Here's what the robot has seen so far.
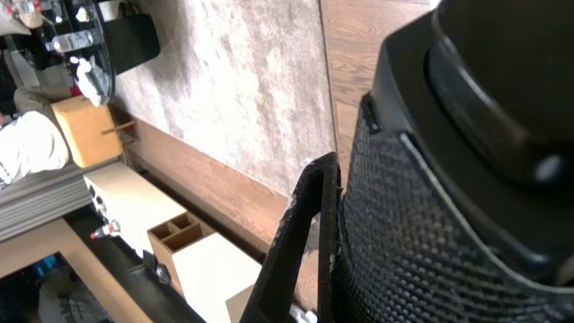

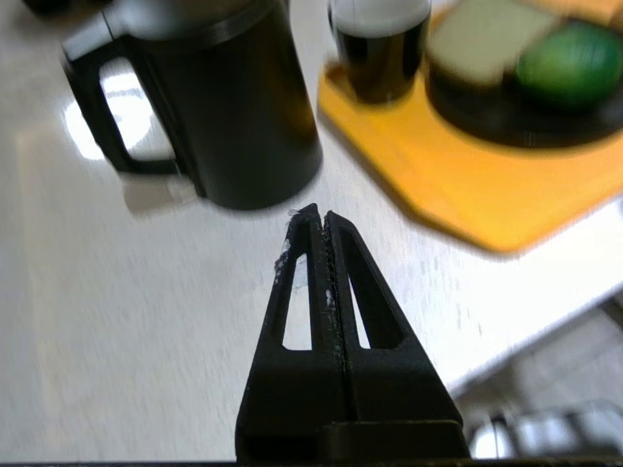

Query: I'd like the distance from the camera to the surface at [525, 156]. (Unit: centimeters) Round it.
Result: 42 centimeters.
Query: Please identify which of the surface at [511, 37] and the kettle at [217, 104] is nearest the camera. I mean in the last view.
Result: The kettle at [217, 104].
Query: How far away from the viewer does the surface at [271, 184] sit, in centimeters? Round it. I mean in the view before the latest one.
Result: 256 centimeters.
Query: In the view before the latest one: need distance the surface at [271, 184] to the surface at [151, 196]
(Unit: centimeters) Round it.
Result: 138 centimeters.
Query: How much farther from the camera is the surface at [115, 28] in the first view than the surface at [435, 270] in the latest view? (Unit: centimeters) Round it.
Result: 240 centimeters.
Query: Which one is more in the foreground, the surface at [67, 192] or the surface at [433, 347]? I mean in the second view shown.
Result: The surface at [433, 347].
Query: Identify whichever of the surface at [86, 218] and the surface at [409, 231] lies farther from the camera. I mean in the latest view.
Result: The surface at [86, 218].
